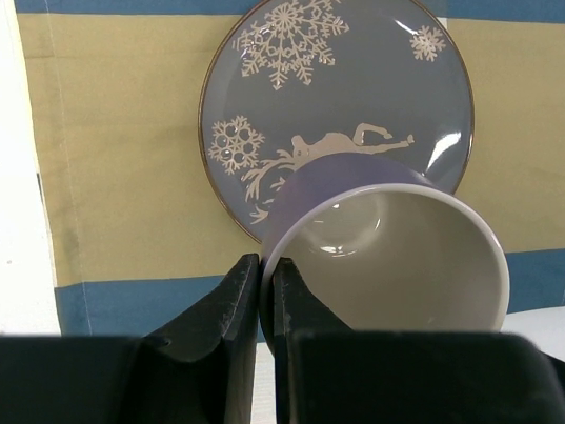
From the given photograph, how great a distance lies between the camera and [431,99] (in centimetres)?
32.3

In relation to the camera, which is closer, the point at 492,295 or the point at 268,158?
the point at 492,295

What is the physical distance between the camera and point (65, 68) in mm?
287

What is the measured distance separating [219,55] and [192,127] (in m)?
0.056

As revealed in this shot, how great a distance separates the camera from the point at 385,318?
18.1 cm

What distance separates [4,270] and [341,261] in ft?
0.859

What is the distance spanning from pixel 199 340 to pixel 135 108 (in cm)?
26.3

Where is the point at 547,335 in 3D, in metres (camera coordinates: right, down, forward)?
(0.263, 0.122, 0.400)

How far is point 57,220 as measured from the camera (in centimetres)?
30.5

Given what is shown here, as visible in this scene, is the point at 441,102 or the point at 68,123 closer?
the point at 68,123

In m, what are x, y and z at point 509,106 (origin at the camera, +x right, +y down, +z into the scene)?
(0.191, -0.088, 0.343)

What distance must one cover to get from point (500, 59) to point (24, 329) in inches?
17.31

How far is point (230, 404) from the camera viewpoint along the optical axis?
0.075 m

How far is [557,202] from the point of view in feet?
1.208

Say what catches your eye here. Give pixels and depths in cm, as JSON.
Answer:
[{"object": "mug", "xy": [394, 254], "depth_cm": 19.8}, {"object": "grey-blue plate", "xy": [372, 84], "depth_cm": 31.8}]

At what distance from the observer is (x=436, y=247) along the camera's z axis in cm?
17.2

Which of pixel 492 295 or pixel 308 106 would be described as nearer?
pixel 492 295

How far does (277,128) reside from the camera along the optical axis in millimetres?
313
